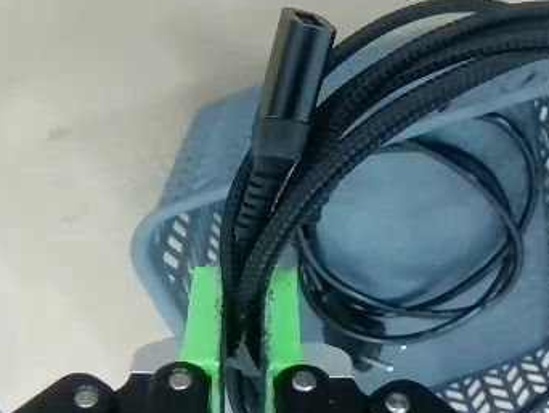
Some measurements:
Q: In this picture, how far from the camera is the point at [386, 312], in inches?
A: Close to 15 in.
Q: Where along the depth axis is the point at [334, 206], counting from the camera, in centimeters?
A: It's 36 cm away.
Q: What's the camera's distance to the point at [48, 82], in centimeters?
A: It's about 31 cm away.
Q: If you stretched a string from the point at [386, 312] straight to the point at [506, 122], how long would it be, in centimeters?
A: Around 15 cm, point to point.
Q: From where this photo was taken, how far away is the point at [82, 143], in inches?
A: The depth is 13 in.
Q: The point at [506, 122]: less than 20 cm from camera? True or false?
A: false
